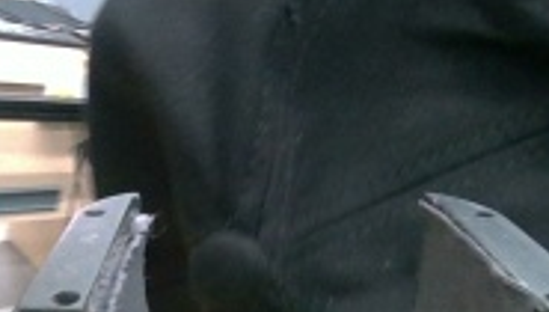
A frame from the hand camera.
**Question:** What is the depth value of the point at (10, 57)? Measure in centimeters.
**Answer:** I'd estimate 137.6 cm.

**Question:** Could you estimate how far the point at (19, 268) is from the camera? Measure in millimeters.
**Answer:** Roughly 1906 mm from the viewpoint.

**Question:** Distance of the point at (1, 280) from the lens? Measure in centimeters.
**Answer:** Roughly 181.3 cm from the viewpoint.

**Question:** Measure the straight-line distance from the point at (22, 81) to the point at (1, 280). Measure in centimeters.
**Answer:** roughly 83.7 cm

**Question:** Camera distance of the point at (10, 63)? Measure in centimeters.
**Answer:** Close to 133.9 cm.

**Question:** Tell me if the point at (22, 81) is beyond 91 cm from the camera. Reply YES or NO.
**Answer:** YES

